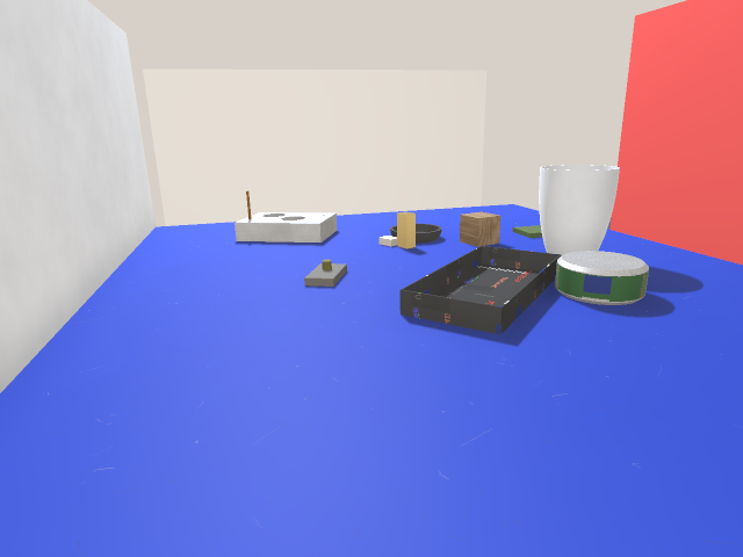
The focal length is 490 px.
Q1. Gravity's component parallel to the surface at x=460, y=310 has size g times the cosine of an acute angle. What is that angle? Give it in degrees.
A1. ~0°

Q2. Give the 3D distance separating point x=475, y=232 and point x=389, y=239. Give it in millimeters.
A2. ~125 mm

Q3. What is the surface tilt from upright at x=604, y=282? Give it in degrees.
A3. ~0°

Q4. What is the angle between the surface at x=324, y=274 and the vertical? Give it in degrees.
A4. ~85°

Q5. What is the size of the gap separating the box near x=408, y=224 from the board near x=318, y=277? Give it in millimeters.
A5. ~136 mm

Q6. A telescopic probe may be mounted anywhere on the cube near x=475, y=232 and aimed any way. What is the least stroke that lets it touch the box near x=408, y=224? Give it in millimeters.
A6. ~76 mm

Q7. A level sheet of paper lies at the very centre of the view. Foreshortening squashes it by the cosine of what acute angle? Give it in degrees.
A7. ~73°

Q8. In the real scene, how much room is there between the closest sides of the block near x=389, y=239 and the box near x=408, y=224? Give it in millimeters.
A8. ~7 mm

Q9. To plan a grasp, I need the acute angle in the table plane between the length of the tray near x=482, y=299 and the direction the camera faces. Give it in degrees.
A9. ~34°

